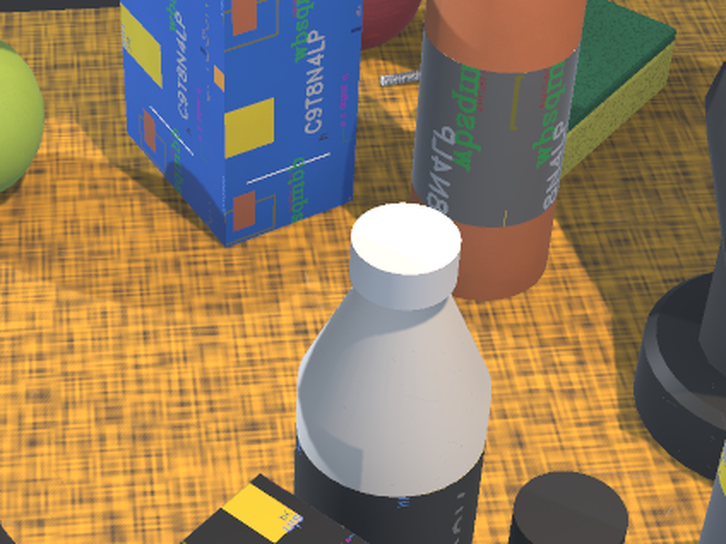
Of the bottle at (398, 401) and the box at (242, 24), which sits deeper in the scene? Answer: box
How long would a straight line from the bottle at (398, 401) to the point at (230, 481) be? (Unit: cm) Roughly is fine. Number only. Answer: 18
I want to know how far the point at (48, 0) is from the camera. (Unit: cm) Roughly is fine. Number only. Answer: 112
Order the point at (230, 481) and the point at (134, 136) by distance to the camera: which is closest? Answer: point at (230, 481)
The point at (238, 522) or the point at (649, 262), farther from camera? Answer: point at (649, 262)
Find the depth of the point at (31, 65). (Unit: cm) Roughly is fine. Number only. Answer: 85
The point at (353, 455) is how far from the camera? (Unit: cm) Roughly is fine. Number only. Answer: 51
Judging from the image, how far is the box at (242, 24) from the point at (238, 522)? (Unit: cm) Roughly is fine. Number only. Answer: 25
